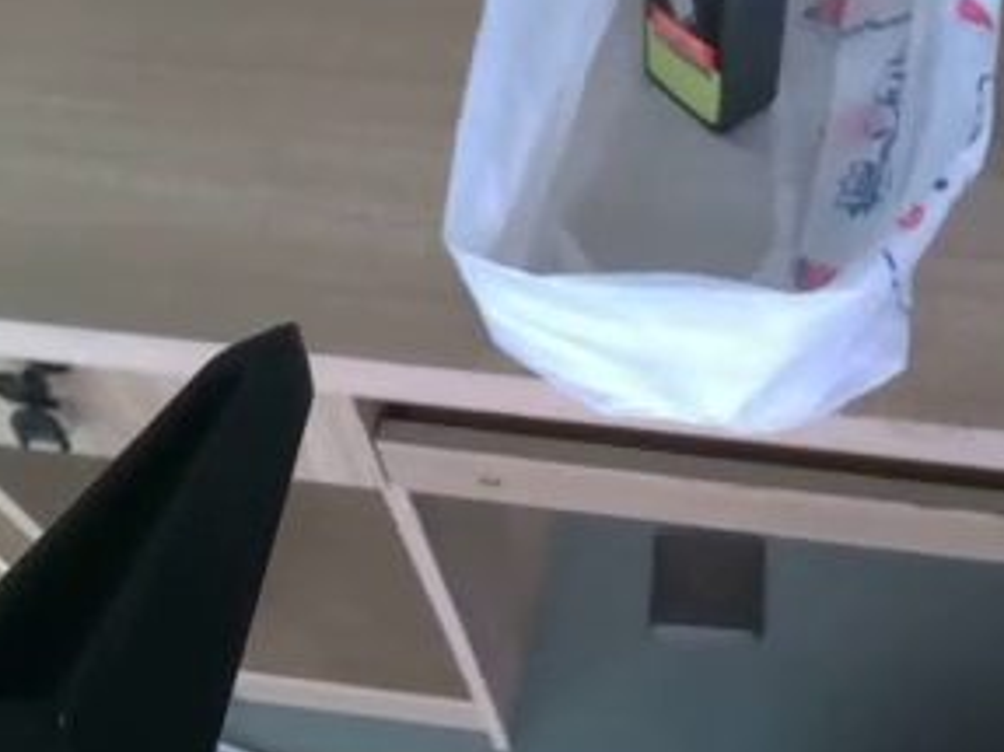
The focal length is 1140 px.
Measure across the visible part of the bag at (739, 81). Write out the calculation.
Real size ≈ 19.1 cm
Opposite edges: (477, 47), (990, 114)
Size in the image = √((990 − 477)² + (114 − 47)²) = 517 px
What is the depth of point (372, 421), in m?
0.551
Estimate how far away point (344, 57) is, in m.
0.558
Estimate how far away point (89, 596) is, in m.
0.091
